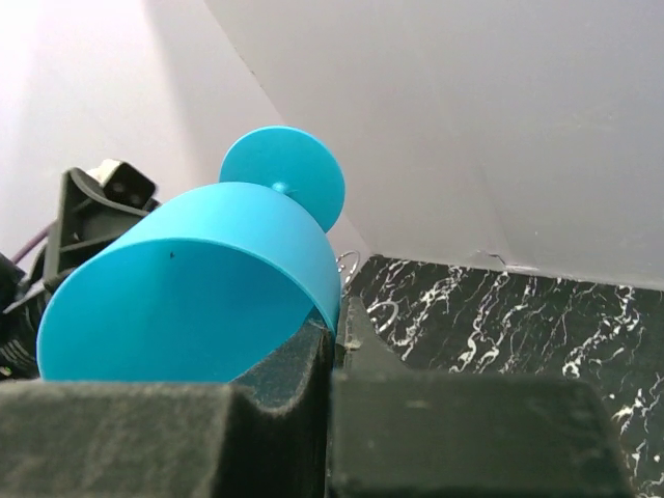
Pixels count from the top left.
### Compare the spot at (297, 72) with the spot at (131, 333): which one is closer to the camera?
spot at (131, 333)

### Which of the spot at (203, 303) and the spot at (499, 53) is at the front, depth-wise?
spot at (203, 303)

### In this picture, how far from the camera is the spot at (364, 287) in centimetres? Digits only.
105

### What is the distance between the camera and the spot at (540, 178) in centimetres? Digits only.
67

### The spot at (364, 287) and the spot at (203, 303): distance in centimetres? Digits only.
89

